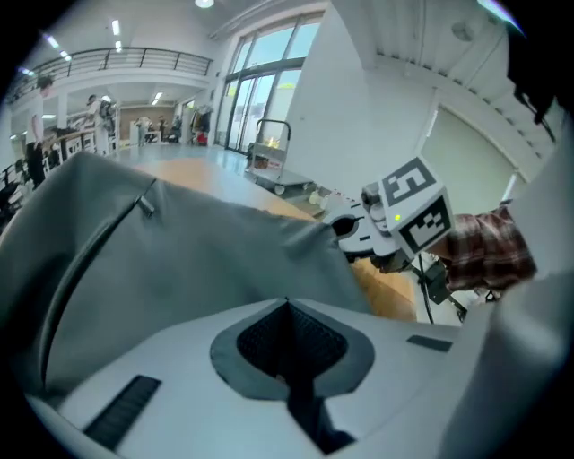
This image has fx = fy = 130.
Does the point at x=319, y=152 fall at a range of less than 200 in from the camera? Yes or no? Yes.
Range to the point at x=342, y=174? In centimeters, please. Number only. 212.2
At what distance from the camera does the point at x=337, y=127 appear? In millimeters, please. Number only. 1871
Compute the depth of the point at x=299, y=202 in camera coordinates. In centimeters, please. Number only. 205.0
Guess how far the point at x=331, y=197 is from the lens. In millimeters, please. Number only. 2191
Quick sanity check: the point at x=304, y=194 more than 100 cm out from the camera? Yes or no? Yes.
